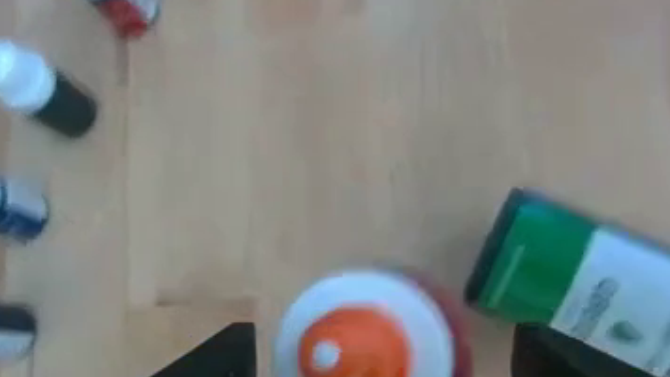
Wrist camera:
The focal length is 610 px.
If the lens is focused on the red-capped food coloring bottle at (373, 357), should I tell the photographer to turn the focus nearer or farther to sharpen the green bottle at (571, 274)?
farther
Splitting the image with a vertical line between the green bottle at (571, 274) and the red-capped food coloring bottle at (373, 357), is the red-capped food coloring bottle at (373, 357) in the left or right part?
left
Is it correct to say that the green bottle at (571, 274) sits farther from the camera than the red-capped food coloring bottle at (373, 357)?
yes
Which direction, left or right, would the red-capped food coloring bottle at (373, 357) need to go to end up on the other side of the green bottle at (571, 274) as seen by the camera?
right
